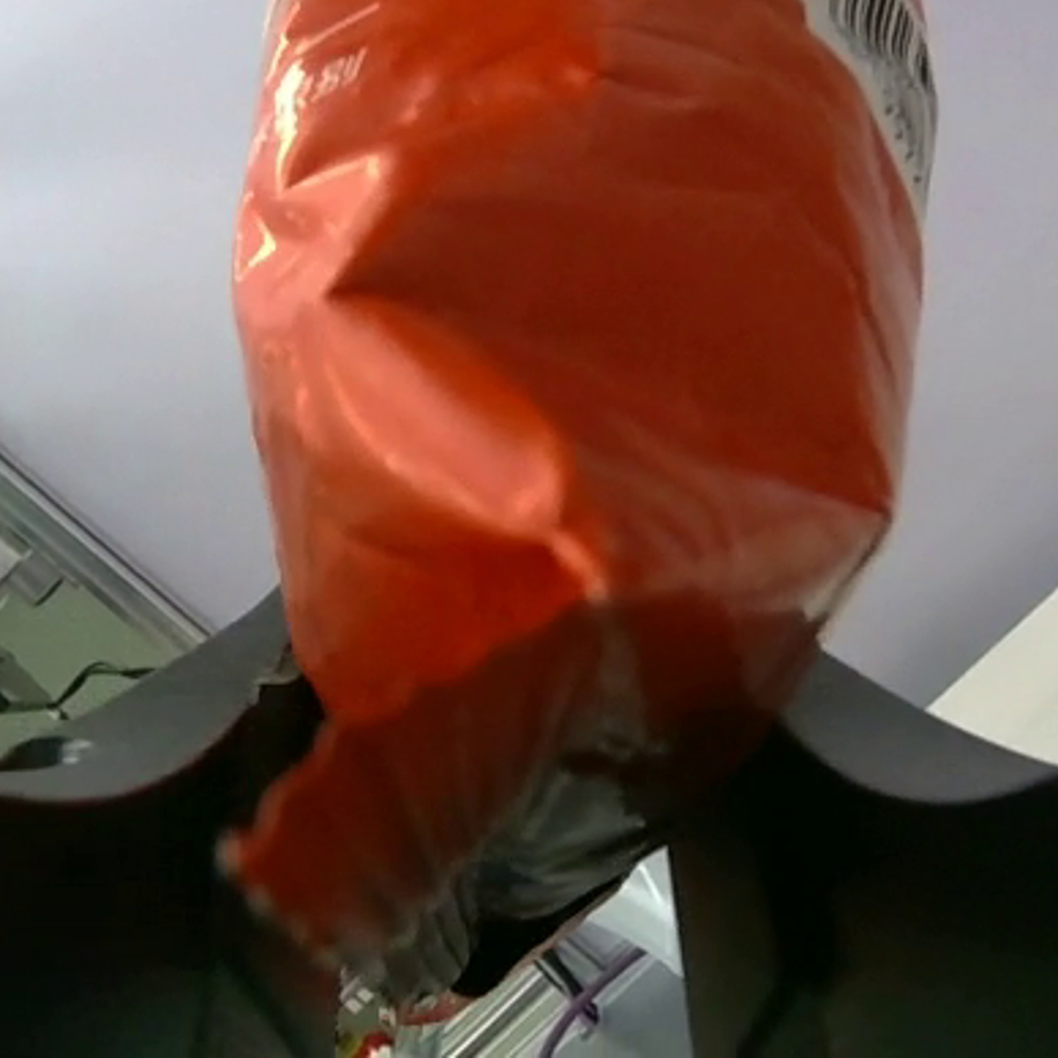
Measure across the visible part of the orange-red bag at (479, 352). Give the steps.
Real size ≈ 5.6 cm
Opposite edges: (245, 349), (910, 358)
Size in the image = sqrt((910 - 245)^2 + (358 - 349)^2) = 665 px
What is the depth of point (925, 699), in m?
0.79
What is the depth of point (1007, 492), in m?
0.76
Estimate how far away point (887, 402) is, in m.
0.09
